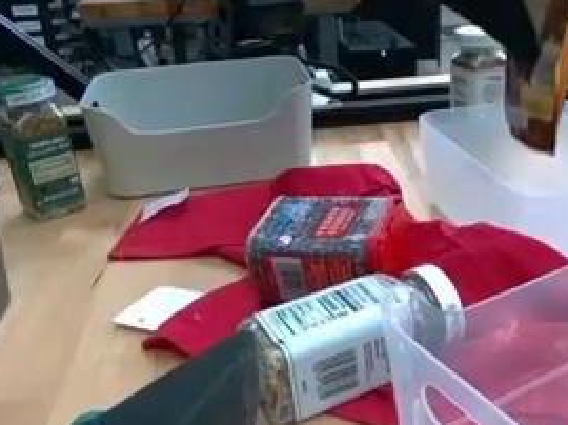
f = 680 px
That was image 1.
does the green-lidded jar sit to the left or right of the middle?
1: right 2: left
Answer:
2
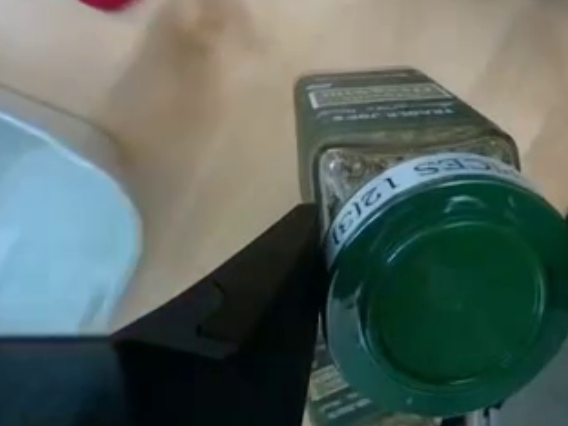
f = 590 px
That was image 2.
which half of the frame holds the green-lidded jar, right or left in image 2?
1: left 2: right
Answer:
2
